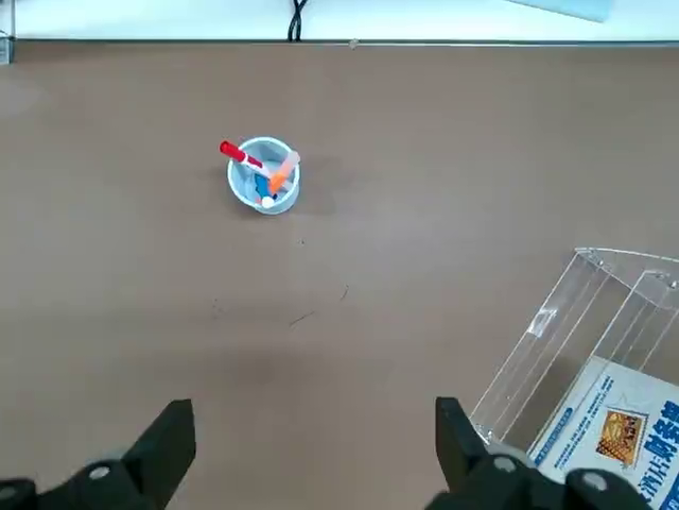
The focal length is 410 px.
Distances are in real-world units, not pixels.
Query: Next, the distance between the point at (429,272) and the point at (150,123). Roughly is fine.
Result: The distance of the point at (429,272) from the point at (150,123) is about 48 cm.
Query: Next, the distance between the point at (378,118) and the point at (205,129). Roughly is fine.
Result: The distance of the point at (378,118) from the point at (205,129) is about 26 cm.
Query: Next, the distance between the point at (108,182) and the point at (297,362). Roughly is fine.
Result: The distance of the point at (108,182) from the point at (297,362) is about 39 cm.
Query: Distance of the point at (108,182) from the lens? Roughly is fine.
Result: The estimated depth of the point at (108,182) from the camera is 61 cm.
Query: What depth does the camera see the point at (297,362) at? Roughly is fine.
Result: From the lens, the point at (297,362) is about 61 cm away.
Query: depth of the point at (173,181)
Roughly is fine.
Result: The distance between the lens and the point at (173,181) is 61 cm.
